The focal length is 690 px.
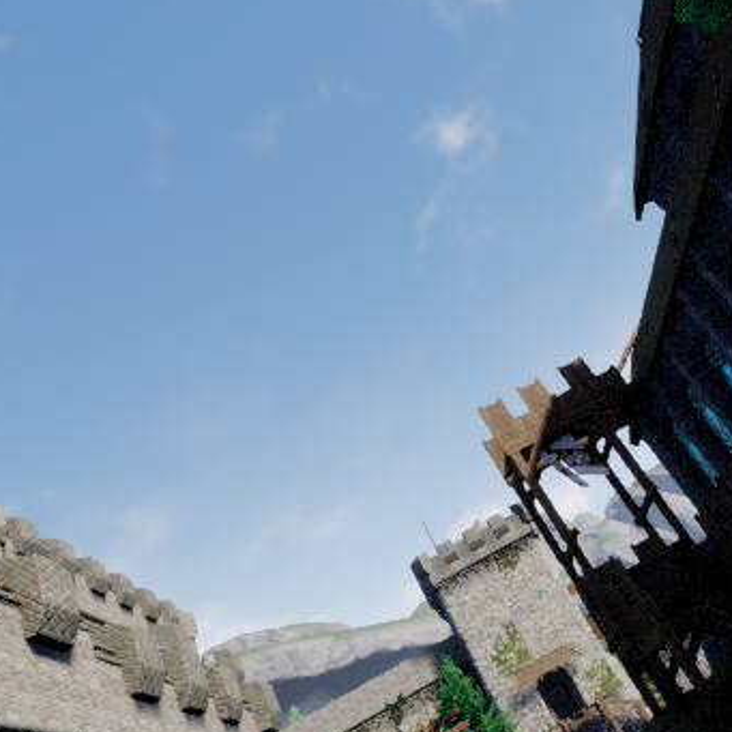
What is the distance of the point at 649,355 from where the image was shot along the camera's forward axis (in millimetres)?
26935

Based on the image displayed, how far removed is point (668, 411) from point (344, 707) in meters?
42.8

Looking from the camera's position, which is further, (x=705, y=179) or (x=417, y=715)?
(x=417, y=715)

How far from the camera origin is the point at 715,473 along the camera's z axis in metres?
26.0

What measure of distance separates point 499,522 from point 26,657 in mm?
48890

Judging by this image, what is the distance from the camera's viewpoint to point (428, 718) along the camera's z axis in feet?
182

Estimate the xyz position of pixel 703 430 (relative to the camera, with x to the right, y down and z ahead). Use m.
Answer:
(13.50, 2.59, 25.45)

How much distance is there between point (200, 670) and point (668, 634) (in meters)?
14.2

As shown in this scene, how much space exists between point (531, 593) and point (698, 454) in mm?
33366

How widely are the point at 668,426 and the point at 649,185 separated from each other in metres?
10.1

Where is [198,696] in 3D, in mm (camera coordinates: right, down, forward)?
(-4793, 9964, 21043)

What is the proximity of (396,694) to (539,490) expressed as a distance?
3844 centimetres

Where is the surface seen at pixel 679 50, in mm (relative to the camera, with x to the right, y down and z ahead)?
(10760, -10646, 22489)

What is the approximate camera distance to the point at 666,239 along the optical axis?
24222 millimetres

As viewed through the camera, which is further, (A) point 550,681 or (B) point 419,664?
(B) point 419,664

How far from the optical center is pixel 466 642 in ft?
181

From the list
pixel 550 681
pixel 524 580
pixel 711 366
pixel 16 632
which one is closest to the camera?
pixel 16 632

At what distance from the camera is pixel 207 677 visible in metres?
23.7

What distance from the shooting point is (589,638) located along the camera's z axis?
5308 centimetres

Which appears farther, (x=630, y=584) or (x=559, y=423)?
(x=559, y=423)

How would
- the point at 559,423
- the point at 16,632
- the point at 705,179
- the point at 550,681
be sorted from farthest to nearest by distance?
the point at 550,681
the point at 559,423
the point at 705,179
the point at 16,632

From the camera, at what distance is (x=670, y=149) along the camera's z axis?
81.3ft

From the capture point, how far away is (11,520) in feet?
111
